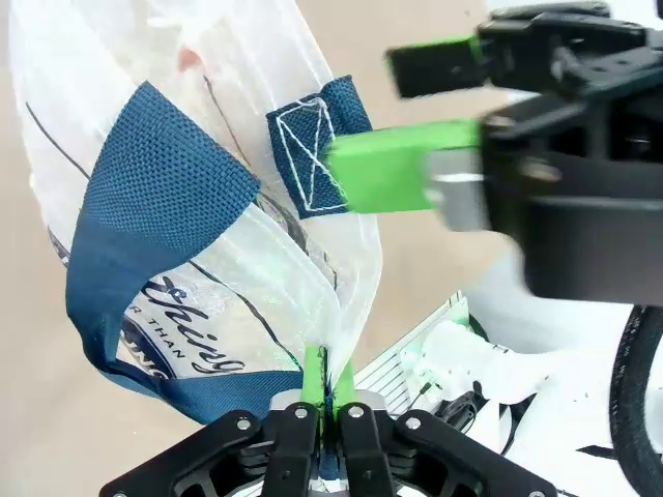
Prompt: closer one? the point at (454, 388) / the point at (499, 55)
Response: The point at (499, 55)

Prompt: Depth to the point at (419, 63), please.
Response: 15.4 centimeters

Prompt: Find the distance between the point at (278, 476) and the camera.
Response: 7.4 centimeters

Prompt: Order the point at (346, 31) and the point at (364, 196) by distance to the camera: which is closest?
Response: The point at (364, 196)

